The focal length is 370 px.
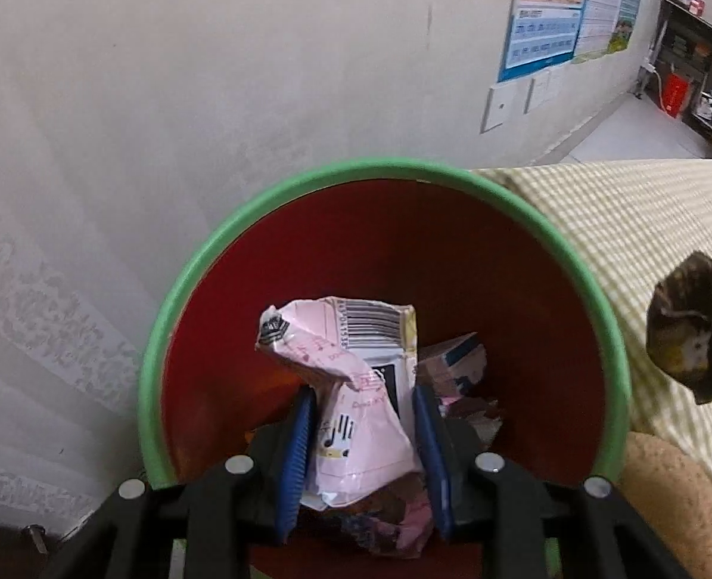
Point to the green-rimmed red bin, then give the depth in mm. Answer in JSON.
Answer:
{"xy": [155, 345], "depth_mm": 160}

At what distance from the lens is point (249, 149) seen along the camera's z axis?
0.963 feet

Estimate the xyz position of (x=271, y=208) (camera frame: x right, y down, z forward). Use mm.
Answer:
(-50, -48, 210)

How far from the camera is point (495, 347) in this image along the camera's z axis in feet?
0.84

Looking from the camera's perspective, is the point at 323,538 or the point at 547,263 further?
the point at 323,538

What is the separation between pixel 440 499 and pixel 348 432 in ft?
0.10

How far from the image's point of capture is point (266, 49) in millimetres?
238

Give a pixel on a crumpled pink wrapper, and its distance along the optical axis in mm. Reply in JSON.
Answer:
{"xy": [351, 381], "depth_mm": 96}

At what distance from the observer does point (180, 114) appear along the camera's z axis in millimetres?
227

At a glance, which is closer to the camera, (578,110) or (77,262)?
(77,262)

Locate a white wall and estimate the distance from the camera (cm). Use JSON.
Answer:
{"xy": [190, 77], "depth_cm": 21.3}

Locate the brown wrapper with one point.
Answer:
(685,321)

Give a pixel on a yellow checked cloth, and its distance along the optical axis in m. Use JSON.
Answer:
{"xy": [652, 226], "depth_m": 0.229}

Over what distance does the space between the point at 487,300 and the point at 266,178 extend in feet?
0.74

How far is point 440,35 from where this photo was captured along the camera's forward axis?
34.8 centimetres

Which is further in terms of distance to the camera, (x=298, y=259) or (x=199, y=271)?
(x=298, y=259)

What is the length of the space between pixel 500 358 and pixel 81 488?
1.853 feet

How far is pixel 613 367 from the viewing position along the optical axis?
5.49 inches

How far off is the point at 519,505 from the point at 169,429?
15.2 cm

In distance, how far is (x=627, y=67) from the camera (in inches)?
43.39

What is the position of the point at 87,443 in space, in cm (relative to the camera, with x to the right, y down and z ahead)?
(-33.2, 18.4, 33.2)

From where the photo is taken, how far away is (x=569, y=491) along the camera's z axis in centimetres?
6.4
